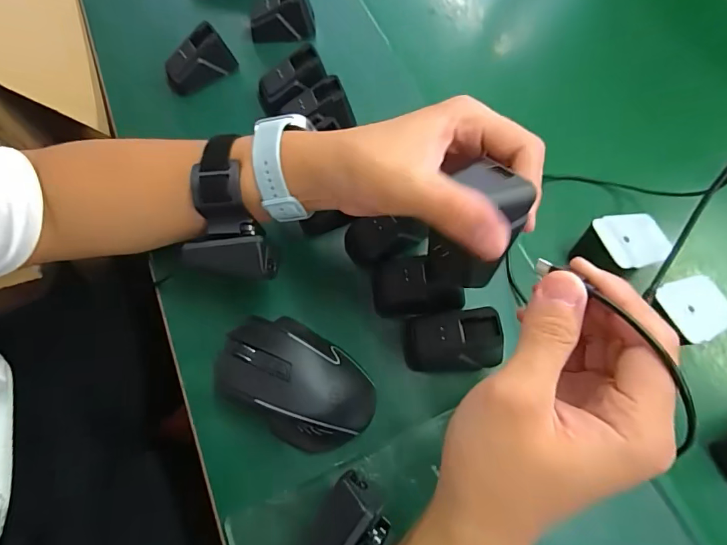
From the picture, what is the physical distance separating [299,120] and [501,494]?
0.241 m

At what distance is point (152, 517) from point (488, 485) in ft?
1.290

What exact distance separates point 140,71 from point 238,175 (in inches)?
15.68

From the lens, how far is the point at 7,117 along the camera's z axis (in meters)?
0.367

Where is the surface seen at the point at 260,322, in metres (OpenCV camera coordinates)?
(-0.079, 0.038, 0.317)

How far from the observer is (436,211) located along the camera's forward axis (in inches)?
8.40

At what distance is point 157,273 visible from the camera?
0.344m

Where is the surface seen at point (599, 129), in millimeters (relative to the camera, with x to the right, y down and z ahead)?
(411, -253, 805)

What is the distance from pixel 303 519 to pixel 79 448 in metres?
0.313

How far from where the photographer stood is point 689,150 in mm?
688

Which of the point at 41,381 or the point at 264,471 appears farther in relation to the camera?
the point at 41,381

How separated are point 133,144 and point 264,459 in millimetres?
253

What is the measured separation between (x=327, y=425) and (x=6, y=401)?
29.0 centimetres

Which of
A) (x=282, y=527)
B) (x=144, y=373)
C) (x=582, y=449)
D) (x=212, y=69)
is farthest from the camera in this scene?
(x=144, y=373)

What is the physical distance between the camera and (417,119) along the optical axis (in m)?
0.249

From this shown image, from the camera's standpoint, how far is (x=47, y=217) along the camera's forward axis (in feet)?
0.967

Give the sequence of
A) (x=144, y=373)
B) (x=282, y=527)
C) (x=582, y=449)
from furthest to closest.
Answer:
1. (x=144, y=373)
2. (x=282, y=527)
3. (x=582, y=449)

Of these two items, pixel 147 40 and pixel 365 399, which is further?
pixel 147 40

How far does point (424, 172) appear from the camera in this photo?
0.747ft

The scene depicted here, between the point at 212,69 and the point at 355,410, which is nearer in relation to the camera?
the point at 355,410

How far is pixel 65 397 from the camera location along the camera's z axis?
1.488ft

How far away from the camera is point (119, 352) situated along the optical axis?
1.605 feet

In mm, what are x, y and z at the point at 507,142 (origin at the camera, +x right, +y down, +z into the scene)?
(76, -70, 241)
